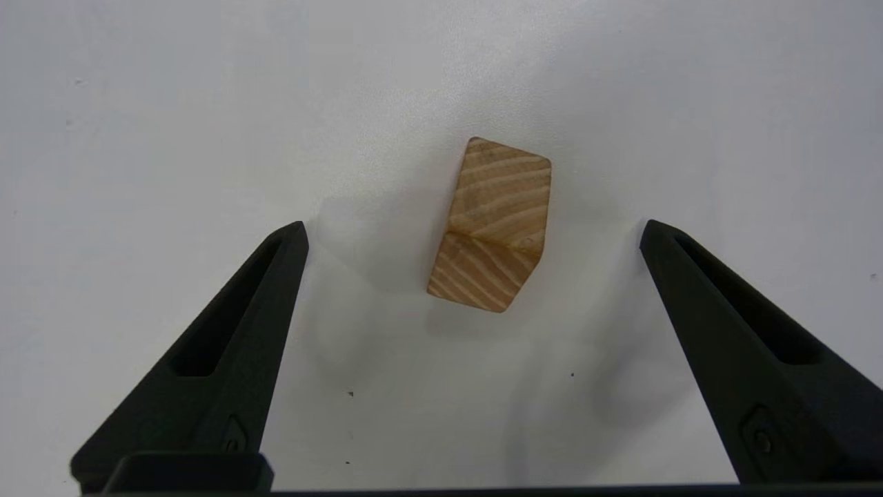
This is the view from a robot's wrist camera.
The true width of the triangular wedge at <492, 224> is 2.5 cm.
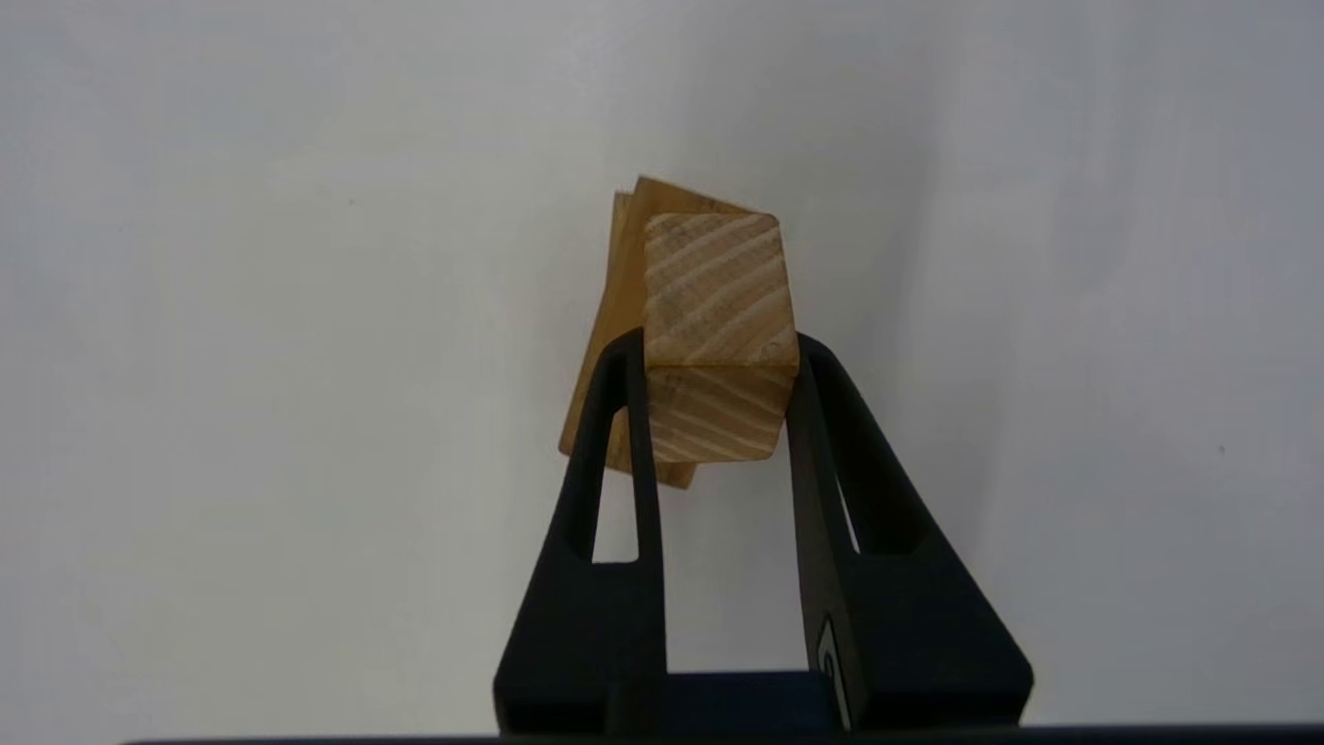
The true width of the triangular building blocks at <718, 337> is 2.5 cm.
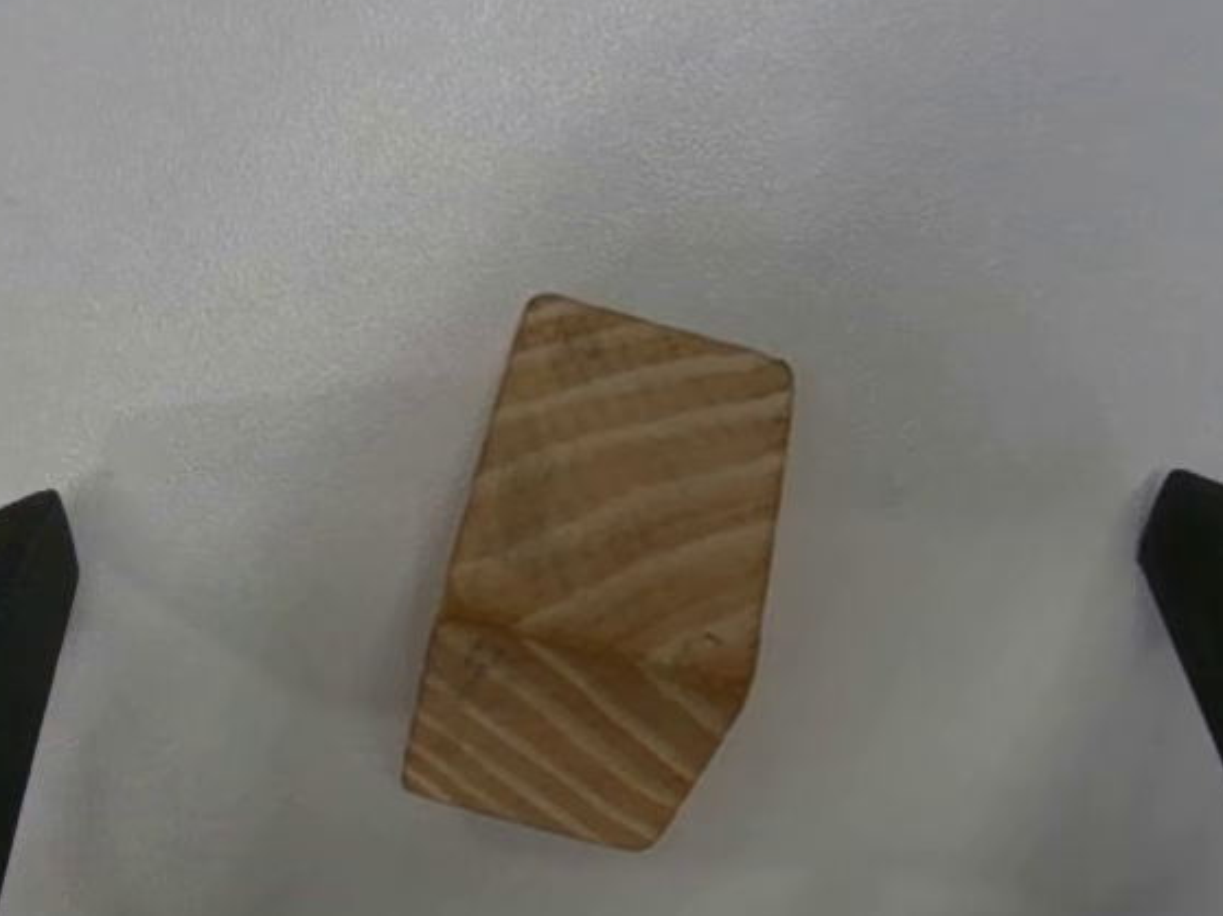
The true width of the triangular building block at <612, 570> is 2.4 cm.
